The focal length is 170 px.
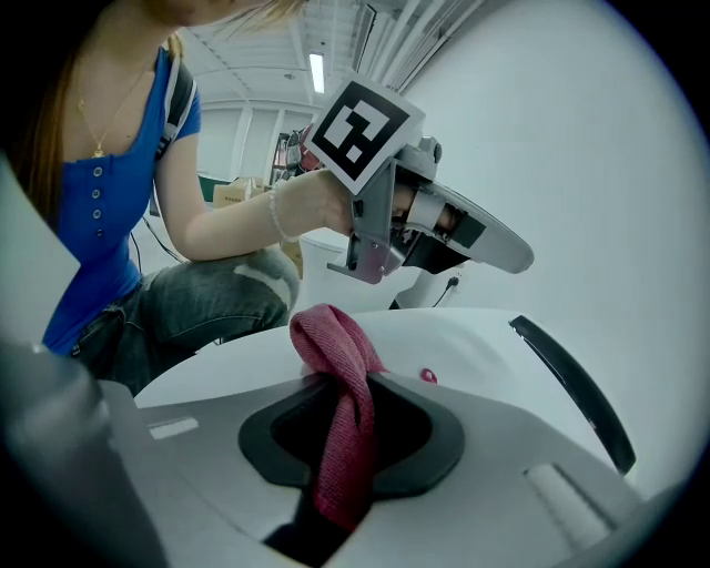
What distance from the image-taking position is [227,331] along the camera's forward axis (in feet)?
0.718

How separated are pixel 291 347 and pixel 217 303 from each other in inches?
5.80

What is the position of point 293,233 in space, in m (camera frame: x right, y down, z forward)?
(-0.064, -0.058, 0.162)

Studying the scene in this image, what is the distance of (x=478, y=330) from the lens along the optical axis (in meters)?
0.195

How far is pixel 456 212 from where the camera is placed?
0.308ft

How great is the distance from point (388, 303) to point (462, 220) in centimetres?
70.4

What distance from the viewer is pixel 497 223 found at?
8.4cm

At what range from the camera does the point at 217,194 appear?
216.1 centimetres

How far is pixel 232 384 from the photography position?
9.7 centimetres

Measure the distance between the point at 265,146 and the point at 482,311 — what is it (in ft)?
17.367

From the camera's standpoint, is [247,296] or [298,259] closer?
[247,296]

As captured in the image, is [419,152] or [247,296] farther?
[247,296]

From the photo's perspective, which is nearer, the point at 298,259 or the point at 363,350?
the point at 363,350

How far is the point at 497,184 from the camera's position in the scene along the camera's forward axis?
0.440 meters

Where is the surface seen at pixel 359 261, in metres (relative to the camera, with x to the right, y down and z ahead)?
(0.005, -0.026, 0.150)

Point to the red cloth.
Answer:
(345, 387)

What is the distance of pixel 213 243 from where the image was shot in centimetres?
17.0

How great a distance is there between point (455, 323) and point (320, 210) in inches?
8.37
